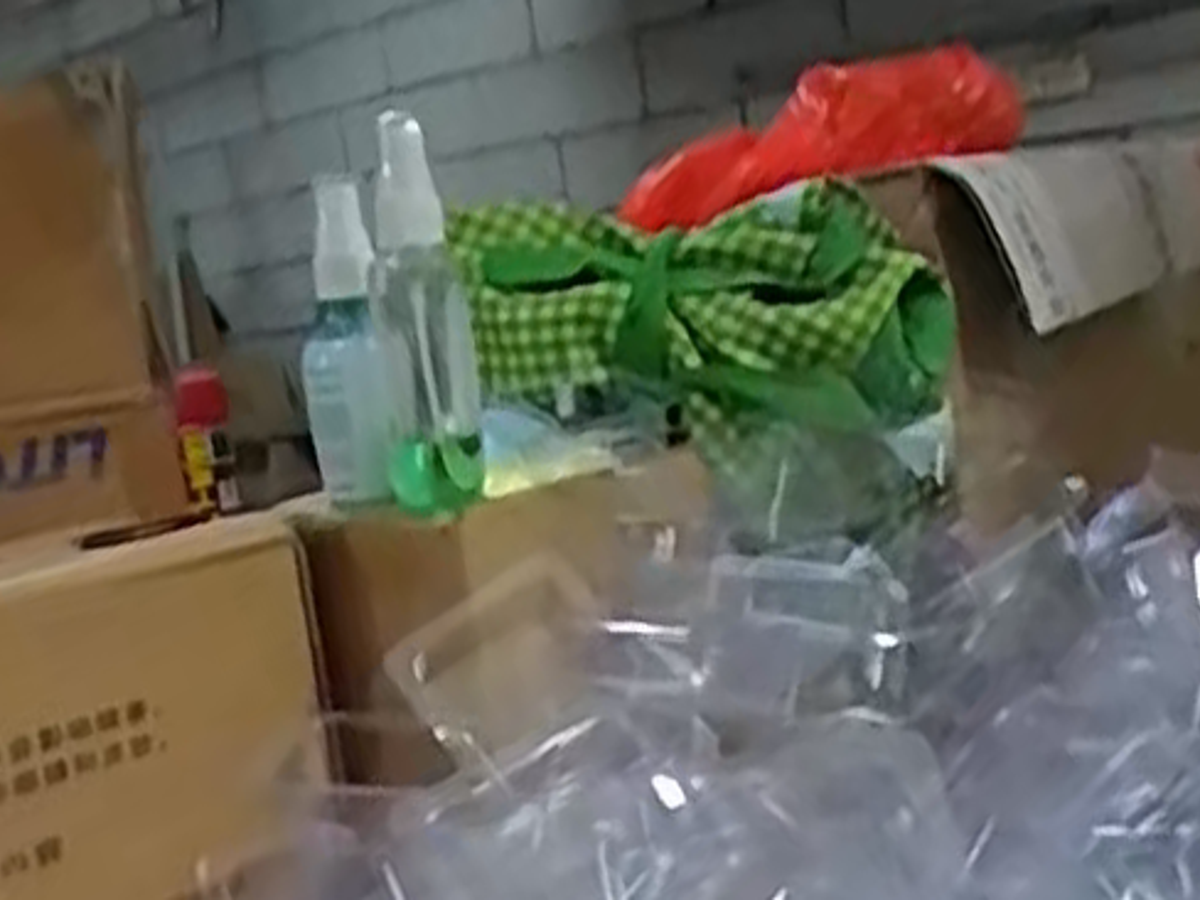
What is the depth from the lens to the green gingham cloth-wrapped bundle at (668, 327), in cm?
68.7
